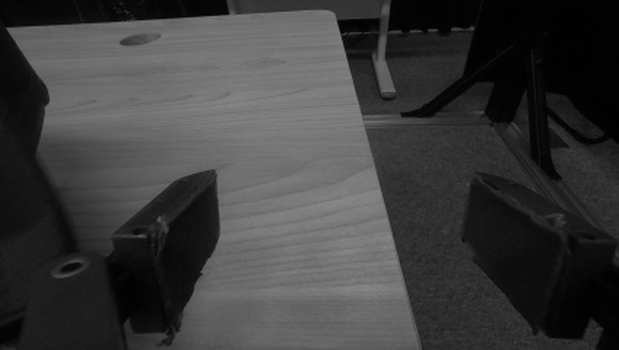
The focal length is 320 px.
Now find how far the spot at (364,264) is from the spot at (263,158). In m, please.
0.096 m
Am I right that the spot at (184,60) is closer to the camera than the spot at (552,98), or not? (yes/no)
Yes
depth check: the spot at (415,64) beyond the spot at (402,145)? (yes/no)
Yes
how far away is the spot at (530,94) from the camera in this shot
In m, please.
1.126 m
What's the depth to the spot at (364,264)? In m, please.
0.144 m
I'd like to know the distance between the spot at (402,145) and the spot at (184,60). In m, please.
1.054 m
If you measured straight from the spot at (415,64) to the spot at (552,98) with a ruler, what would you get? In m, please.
0.693 m
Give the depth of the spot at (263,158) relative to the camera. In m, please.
0.205 m
